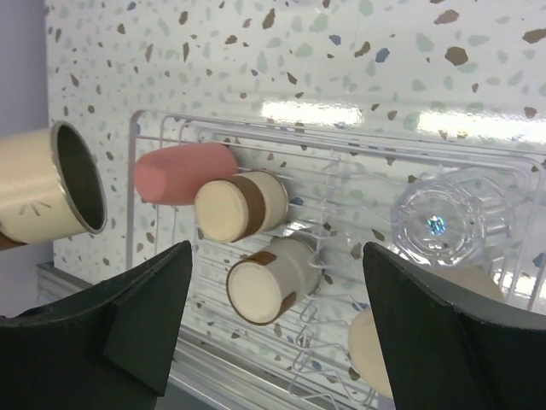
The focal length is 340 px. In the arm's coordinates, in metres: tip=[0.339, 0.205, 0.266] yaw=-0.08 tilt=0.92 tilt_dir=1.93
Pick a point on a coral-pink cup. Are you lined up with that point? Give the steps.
Coral-pink cup: pixel (169, 174)
Spot straight below the gripper: (389, 211)
Gap right in the image ≈ -0.193 m
Gap up in the image ≈ 0.040 m
Image right, in the arm's axes = (cos(yaw), sin(yaw)) = (cos(-0.08), sin(-0.08)) = (0.997, -0.080)
Image up, in the arm's axes = (-sin(yaw), cos(yaw)) = (0.080, 0.997)
Move = gap right * image right + gap up * image up = -0.193 * (0.997, -0.080) + 0.040 * (0.080, 0.997) = (-0.189, 0.055) m
Goal = tip + move = (0.339, 0.205) + (-0.189, 0.055) = (0.150, 0.260) m
Distance to move = sqrt((-0.189)^2 + 0.055^2) = 0.197 m
Lined up (within 0.02 m)? 0.197 >= 0.02, so no
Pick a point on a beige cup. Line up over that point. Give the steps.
Beige cup: pixel (52, 194)
Spot straight below the gripper: (389, 211)
Gap right in the image ≈ -0.133 m
Gap up in the image ≈ 0.024 m
Image right, in the arm's axes = (cos(yaw), sin(yaw)) = (cos(-0.08), sin(-0.08)) = (0.997, -0.080)
Image up, in the arm's axes = (-sin(yaw), cos(yaw)) = (0.080, 0.997)
Move = gap right * image right + gap up * image up = -0.133 * (0.997, -0.080) + 0.024 * (0.080, 0.997) = (-0.131, 0.035) m
Goal = tip + move = (0.339, 0.205) + (-0.131, 0.035) = (0.208, 0.240) m
Distance to move = sqrt((-0.131)^2 + 0.035^2) = 0.136 m
Lined up to begin with (within 0.02 m)? 0.136 >= 0.02, so no
